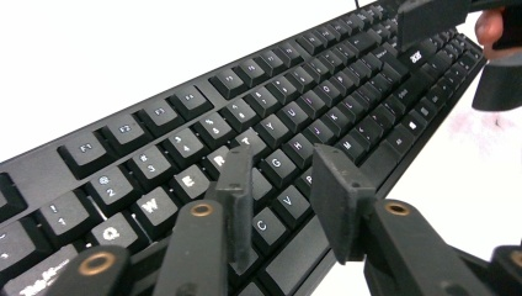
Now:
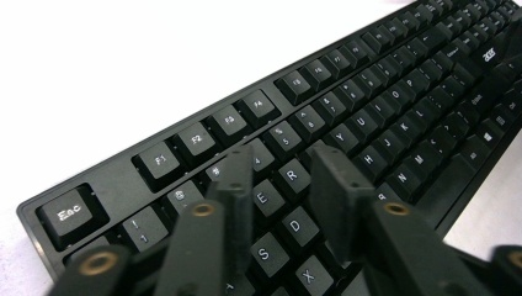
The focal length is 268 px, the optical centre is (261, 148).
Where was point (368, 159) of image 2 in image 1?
[298, 145]
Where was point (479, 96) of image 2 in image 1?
[405, 91]
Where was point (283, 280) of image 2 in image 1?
hidden
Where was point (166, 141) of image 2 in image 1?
[95, 132]
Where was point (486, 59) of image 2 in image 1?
[414, 61]
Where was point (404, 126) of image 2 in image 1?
[334, 116]
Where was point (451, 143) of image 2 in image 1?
[378, 131]
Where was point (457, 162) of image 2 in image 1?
[384, 147]
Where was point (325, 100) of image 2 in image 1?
[257, 94]
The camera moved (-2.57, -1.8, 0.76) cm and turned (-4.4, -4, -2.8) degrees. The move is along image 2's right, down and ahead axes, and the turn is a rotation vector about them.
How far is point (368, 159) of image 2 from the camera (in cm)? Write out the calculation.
In image 1: (298, 145)
Lens distortion: small
With the camera's turn undone = (298, 145) rotated by (4.4, 4, 2.8) degrees = (318, 127)
Shift in x = 318 - 368 = -50 px
Pixels from centre = 318 - 261 = 57 px
Depth = (focal length · move right - pixels from centre · move ahead) / shift = (268 · (-2.57) - 57 · 0.76) / (-50) = (-688.76 - 43.32) / (-50) = -732.08 / (-50) = 14.6 cm
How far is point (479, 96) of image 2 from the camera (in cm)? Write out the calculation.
In image 1: (405, 91)
Lens distortion: small
With the camera's turn undone = (405, 91) rotated by (4.4, 4, 2.8) degrees = (437, 74)
Shift in x = 437 - 479 = -42 px
Pixels from centre = 437 - 261 = 176 px
Depth = (focal length · move right - pixels from centre · move ahead) / shift = (268 · (-2.57) - 176 · 0.76) / (-42) = (-688.76 - 133.76) / (-42) = -822.52 / (-42) = 19.6 cm
